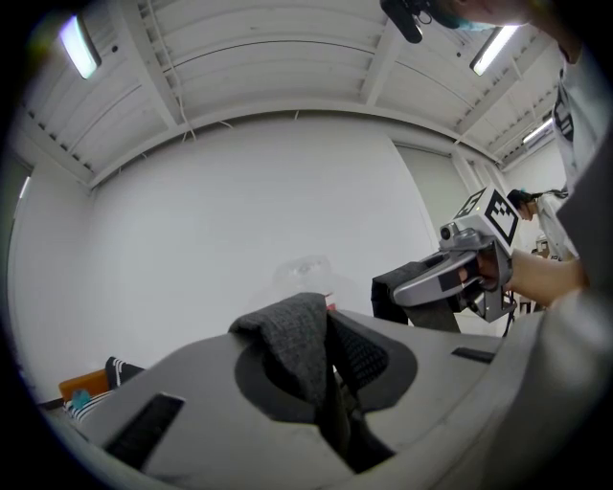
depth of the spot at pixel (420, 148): 147.3 centimeters
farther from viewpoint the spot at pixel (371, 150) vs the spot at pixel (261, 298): the spot at pixel (371, 150)
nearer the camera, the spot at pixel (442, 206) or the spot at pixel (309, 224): the spot at pixel (309, 224)
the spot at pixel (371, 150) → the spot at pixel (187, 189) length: 156.8 centimeters
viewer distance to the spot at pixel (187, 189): 85.8 centimeters
